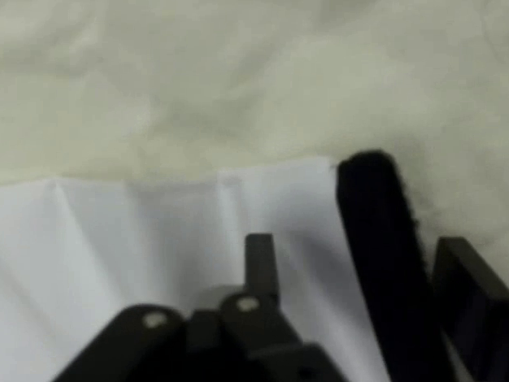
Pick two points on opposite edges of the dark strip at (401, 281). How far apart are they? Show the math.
Real size ≈ 1.7 cm
Opposite edges: (363, 292), (427, 275)
Size in the image = √((427 - 363)² + (292 - 275)²) = 66 px
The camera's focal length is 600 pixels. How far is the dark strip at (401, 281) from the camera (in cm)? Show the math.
Distance from the camera = focal length × real size / size in the image = 600 × 1.7 / 66 = 15.5 cm
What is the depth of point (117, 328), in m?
0.113
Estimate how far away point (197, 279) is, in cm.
18.9
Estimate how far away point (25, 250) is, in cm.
20.8
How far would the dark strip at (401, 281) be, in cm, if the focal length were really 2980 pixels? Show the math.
Distance from the camera = focal length × real size / size in the image = 2980 × 1.7 / 66 = 76.8 cm
